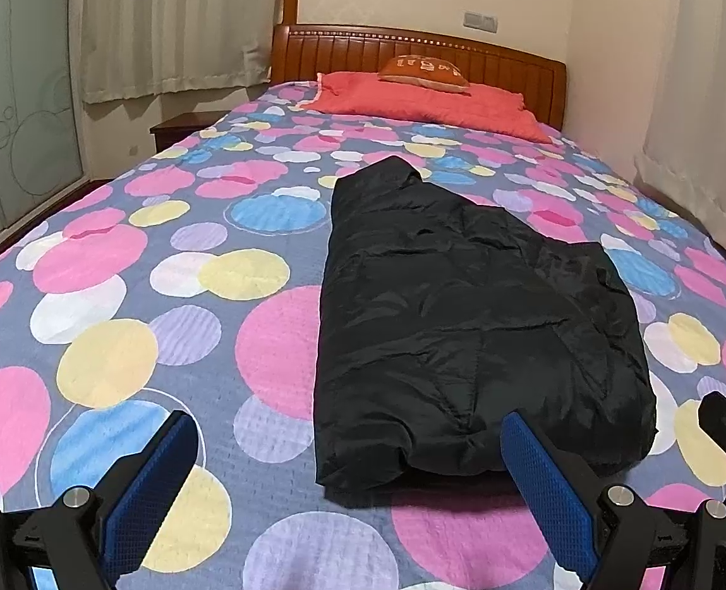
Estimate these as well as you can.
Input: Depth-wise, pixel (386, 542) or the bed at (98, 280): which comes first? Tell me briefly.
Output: Pixel (386, 542).
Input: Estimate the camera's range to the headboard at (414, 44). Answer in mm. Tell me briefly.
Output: 1555 mm.
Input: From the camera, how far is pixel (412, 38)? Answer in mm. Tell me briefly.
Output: Roughly 1545 mm from the viewpoint.
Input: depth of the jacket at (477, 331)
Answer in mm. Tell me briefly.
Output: Looks like 226 mm.
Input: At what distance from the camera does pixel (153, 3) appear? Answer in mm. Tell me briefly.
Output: 1335 mm.
